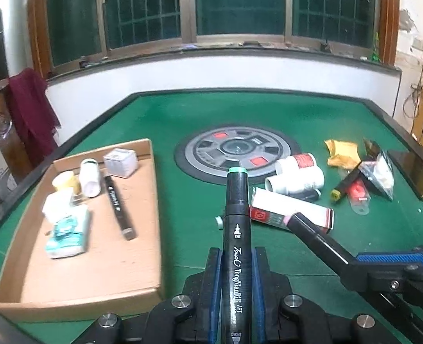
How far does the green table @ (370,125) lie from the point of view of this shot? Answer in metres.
0.522 metres from the camera.

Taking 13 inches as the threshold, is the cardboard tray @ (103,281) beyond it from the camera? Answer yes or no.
no

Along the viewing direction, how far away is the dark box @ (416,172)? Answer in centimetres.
Maybe 32.2 centimetres.

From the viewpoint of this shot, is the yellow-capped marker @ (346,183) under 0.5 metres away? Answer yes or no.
yes

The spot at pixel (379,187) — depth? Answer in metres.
Roughly 0.279 metres.

